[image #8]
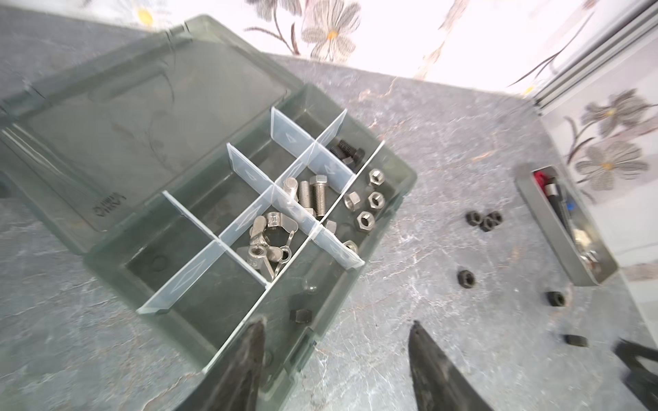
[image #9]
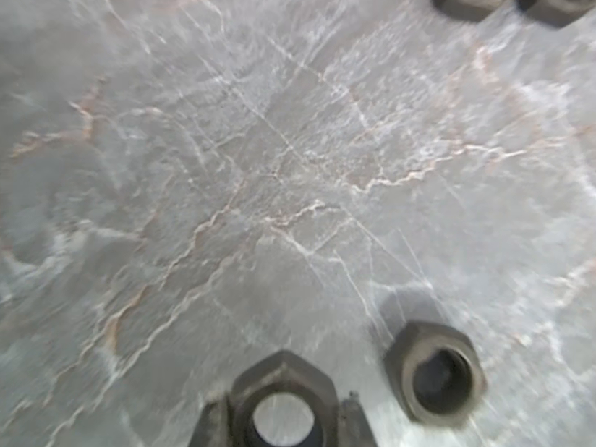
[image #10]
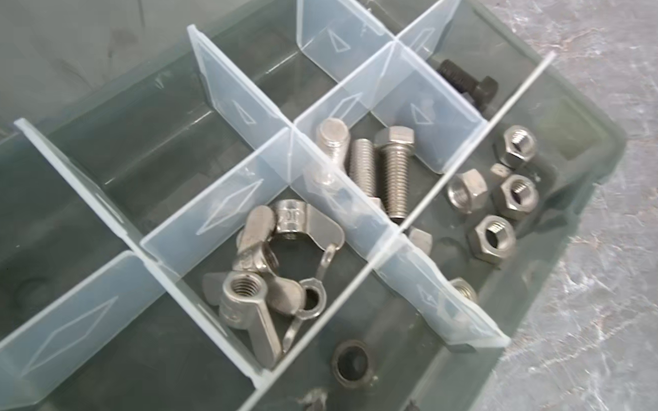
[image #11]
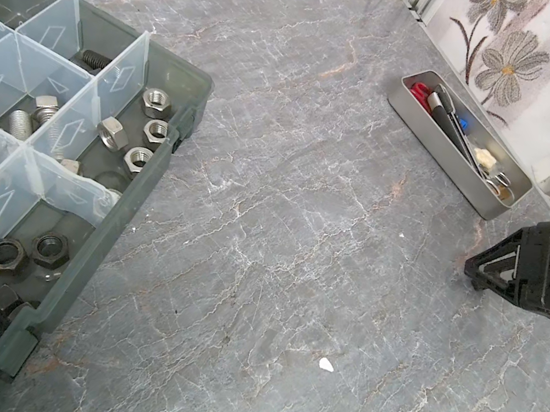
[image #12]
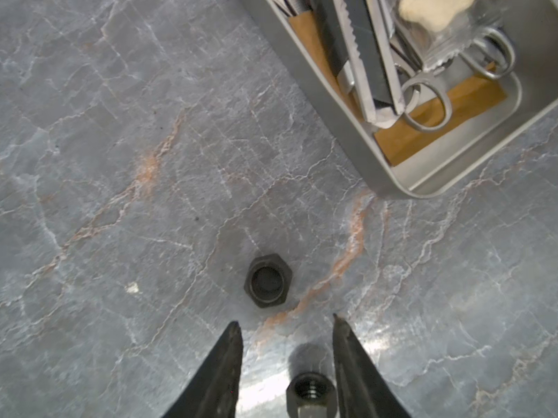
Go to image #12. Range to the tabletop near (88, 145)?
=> 12.9 centimeters
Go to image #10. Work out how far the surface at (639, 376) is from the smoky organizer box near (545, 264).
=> 11.6 centimeters
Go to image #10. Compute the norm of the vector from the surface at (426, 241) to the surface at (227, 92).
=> 12.1 centimeters
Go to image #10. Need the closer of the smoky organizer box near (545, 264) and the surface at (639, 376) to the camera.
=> the smoky organizer box near (545, 264)
